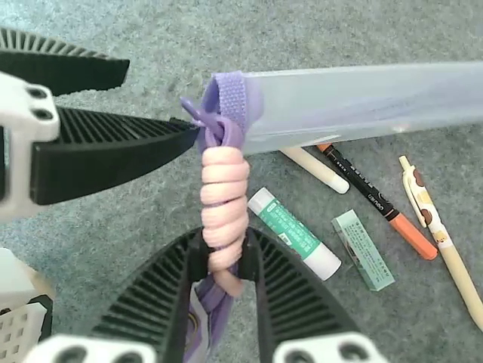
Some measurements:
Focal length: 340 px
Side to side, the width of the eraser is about two centimetres.
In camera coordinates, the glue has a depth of twenty-five centimetres.
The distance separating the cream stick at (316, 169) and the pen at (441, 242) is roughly eleven centimetres.
